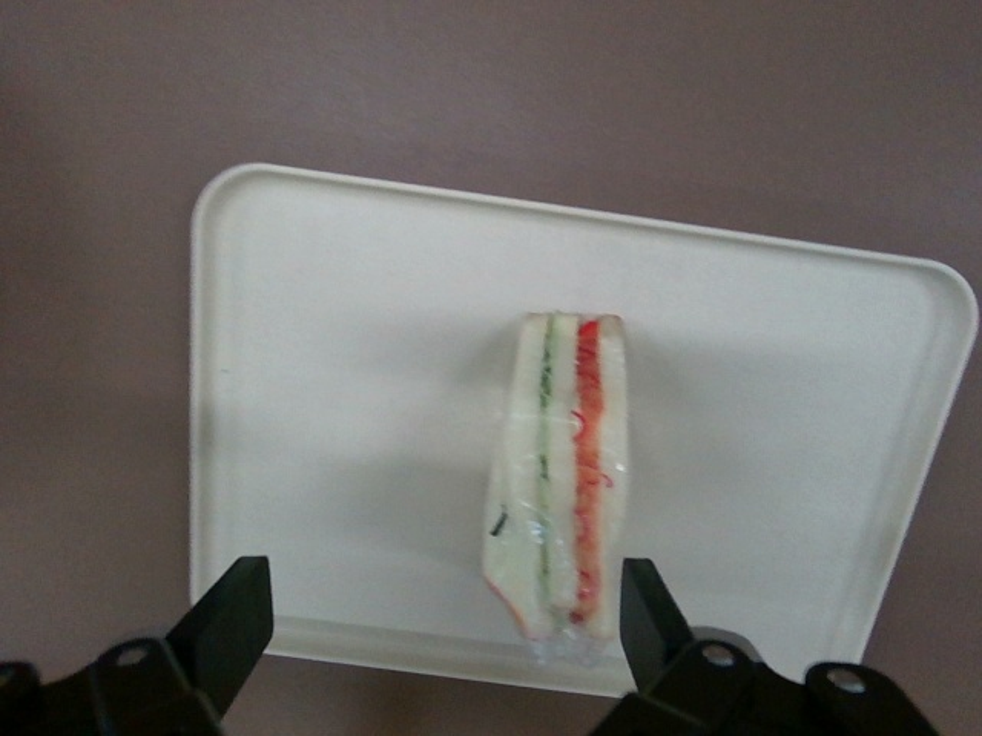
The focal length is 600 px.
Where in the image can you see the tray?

(355, 385)

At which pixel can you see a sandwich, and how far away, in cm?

(560, 477), 23.7 cm

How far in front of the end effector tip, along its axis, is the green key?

Not found

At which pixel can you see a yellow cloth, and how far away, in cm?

Not visible

